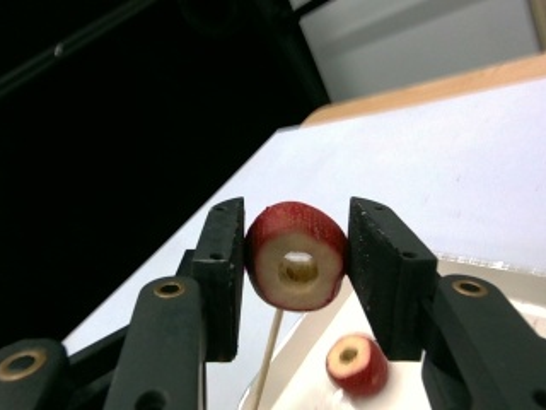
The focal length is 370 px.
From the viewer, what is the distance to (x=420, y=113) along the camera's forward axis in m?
0.403

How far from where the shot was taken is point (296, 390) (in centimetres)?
21.9

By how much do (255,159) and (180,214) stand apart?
2.207 feet

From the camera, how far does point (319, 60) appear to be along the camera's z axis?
5.568ft

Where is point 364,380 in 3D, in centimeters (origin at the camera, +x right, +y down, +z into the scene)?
(4.4, 8.5, 18.1)

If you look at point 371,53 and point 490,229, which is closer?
point 490,229

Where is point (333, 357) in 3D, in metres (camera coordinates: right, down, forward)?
(0.032, 0.081, 0.196)

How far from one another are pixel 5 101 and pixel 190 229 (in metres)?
0.746

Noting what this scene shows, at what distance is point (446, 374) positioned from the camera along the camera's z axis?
0.217 feet

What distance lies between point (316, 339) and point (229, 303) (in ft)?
0.603

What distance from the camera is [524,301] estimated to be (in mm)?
184

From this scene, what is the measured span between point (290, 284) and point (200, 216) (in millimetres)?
447

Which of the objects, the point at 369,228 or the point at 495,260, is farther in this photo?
the point at 495,260

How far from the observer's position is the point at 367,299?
8.7 cm

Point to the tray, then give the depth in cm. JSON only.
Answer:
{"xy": [536, 299], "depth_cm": 17.9}

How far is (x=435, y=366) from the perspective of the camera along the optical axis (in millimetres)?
68

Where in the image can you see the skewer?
(267, 361)

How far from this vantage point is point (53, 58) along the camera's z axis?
0.953m

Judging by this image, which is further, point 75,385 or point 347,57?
point 347,57
